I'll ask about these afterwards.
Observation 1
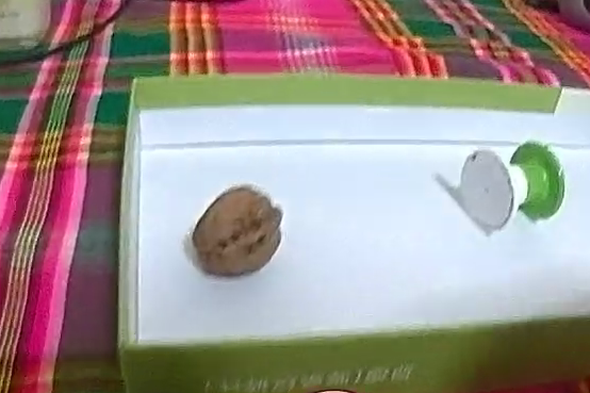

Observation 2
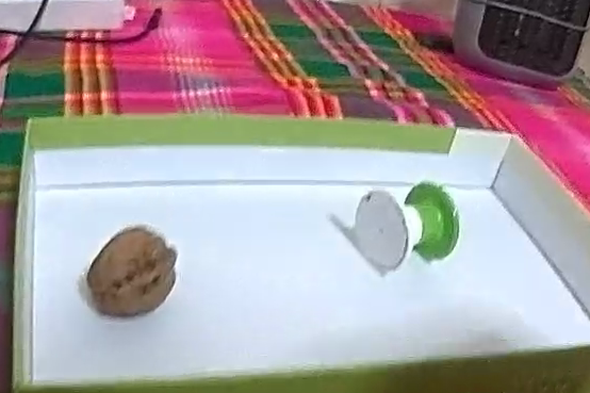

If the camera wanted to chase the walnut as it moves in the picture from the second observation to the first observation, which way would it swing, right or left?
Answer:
Right
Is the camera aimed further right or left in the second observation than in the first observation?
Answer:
Right
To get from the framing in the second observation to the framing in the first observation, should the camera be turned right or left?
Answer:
Left
